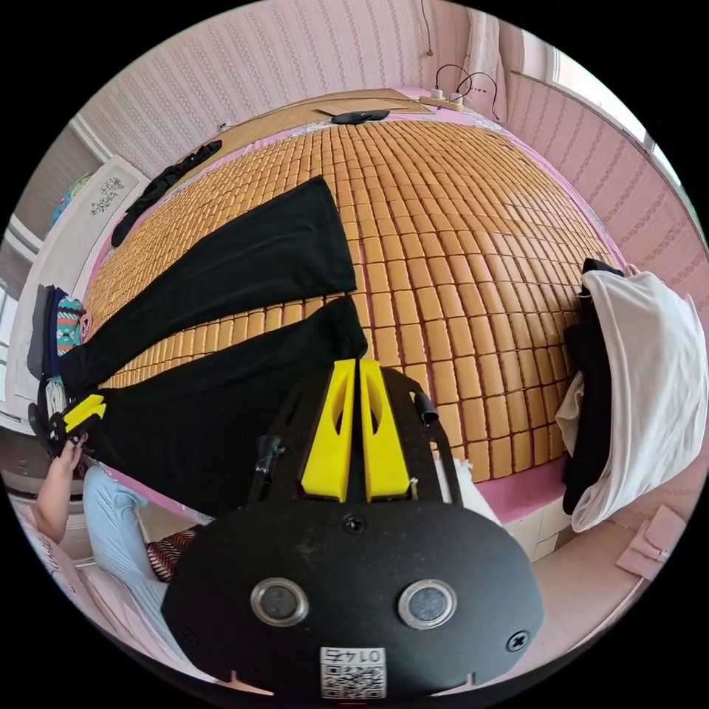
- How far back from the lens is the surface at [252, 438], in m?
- ~0.169 m.
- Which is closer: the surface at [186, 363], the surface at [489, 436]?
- The surface at [489, 436].
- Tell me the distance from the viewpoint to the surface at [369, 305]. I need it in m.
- ~0.185 m.
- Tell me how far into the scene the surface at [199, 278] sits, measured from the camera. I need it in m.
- ~0.224 m.
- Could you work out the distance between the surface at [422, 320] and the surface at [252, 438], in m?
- ~0.186 m.
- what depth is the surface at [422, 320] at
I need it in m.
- ~0.174 m.
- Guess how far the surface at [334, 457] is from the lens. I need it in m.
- ~0.066 m.
